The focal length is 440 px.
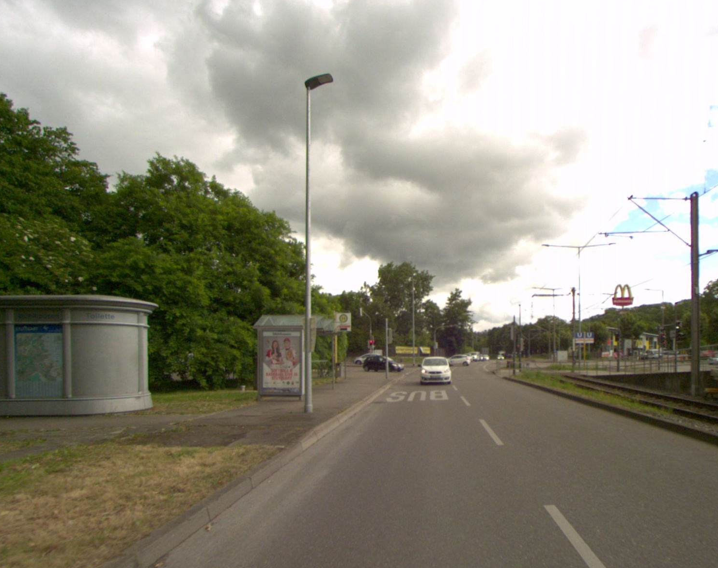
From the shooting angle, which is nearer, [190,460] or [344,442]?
[190,460]

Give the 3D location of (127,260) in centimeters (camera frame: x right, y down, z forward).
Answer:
(-830, -64, 1837)

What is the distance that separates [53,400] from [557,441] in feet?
38.1

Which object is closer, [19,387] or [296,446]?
[296,446]

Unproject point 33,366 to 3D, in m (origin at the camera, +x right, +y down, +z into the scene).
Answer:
(-7.56, 2.10, 11.76)

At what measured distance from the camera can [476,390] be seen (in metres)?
18.8

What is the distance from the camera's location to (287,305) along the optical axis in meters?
21.6

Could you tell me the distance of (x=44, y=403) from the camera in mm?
11533

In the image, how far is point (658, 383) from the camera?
56.5 ft

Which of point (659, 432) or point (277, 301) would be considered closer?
point (659, 432)

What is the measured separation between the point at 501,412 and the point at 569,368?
91.3 feet

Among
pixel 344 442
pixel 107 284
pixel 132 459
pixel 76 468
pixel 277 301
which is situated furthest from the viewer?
pixel 277 301

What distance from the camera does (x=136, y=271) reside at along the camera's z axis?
1916cm

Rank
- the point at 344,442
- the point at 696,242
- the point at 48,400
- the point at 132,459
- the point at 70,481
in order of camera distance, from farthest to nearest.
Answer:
the point at 696,242, the point at 48,400, the point at 344,442, the point at 132,459, the point at 70,481

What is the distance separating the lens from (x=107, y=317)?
12.0 metres

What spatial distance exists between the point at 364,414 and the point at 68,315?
7561 mm

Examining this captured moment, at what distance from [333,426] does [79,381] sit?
20.8 feet

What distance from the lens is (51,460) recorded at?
756cm

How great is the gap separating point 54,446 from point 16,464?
135 centimetres

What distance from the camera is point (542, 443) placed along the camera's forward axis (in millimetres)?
7332

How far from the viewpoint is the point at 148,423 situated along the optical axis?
1070 centimetres

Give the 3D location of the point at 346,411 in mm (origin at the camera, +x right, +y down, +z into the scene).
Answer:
(-273, 3524, 12001)

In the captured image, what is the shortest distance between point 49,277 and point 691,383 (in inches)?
932
